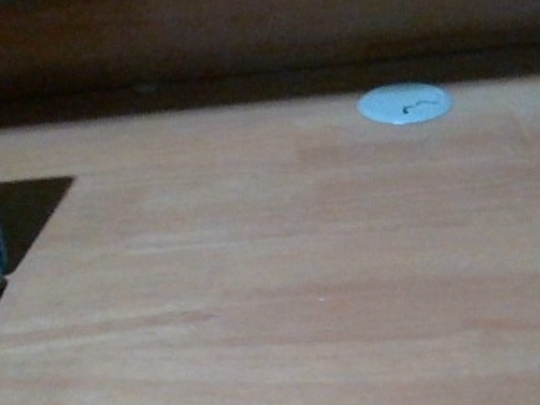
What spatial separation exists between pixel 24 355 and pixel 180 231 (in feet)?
0.404

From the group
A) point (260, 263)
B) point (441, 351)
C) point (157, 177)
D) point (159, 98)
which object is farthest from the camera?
point (159, 98)

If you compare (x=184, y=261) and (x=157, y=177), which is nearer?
(x=184, y=261)

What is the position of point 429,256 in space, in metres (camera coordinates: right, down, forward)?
(0.084, 0.029, 0.380)

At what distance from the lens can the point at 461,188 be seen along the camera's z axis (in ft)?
1.440

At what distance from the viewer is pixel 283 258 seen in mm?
393

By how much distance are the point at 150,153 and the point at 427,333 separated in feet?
0.904

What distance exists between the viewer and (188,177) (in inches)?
19.34

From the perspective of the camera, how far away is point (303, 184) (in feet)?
1.519

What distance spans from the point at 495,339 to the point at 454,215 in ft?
0.359

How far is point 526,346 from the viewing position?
31.1 centimetres

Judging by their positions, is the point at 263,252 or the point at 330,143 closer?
the point at 263,252

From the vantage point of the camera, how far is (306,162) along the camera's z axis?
491 millimetres

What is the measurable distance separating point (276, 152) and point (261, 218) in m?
0.090

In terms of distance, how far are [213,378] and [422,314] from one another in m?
0.104

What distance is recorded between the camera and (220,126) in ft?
1.833

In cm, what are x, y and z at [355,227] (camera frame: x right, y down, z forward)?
(4.9, 1.5, 41.3)

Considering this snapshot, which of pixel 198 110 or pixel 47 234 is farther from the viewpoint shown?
pixel 198 110

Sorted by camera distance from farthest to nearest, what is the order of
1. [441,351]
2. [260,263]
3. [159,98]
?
1. [159,98]
2. [260,263]
3. [441,351]

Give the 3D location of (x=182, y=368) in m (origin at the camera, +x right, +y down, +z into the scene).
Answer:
(-0.040, 0.076, 0.323)

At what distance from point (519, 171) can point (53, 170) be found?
1.046 ft

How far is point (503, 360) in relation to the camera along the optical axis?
0.305 metres

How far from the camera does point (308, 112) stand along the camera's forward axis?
565 mm
